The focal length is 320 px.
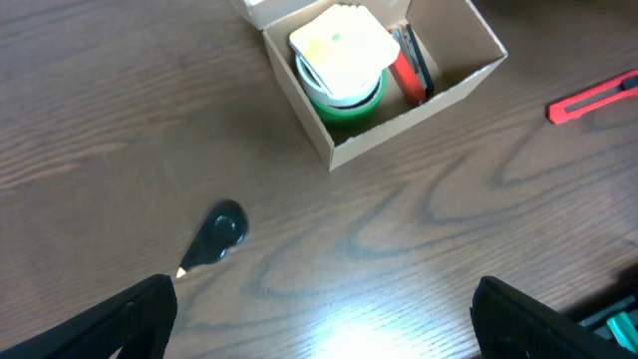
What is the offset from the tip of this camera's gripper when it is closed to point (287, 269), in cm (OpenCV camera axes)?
(-3.6, 6.5, 26.3)

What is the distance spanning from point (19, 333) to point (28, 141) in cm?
22.0

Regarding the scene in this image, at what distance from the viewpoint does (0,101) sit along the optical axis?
0.399 metres

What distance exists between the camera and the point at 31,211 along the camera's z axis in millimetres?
373

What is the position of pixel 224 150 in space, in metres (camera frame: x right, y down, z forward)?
(-0.115, -0.036, 0.385)

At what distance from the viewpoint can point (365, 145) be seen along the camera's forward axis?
1.103 ft

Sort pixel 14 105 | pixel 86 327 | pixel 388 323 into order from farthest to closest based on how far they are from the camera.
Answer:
pixel 14 105 → pixel 388 323 → pixel 86 327

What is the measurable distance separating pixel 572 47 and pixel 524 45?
6.0 cm

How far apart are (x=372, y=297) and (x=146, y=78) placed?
1.246 ft

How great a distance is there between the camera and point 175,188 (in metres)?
0.377

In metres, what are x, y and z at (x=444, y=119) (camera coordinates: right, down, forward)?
(0.148, -0.074, 0.390)

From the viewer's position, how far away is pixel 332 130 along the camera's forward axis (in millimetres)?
377

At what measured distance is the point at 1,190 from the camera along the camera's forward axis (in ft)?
1.240

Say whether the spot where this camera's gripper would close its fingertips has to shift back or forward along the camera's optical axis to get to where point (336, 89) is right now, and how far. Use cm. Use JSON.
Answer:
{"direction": "forward", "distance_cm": 20.3}

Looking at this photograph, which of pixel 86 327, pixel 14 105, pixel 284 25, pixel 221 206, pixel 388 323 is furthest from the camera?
pixel 14 105

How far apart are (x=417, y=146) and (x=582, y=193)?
0.199 metres

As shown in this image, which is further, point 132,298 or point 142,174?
point 142,174

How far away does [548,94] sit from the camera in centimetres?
39.6

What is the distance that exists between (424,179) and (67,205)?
0.417m

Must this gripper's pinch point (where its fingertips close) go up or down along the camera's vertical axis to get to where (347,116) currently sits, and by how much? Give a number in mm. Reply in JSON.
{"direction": "up", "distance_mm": 100}

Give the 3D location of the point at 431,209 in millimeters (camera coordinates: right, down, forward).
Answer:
(126, 34, 370)

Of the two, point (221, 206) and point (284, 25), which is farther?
point (221, 206)

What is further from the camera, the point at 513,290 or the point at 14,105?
the point at 14,105

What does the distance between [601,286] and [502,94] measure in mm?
243

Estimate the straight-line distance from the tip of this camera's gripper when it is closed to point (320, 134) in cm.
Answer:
22.0

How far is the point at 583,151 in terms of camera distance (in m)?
0.382

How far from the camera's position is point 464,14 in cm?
32.0
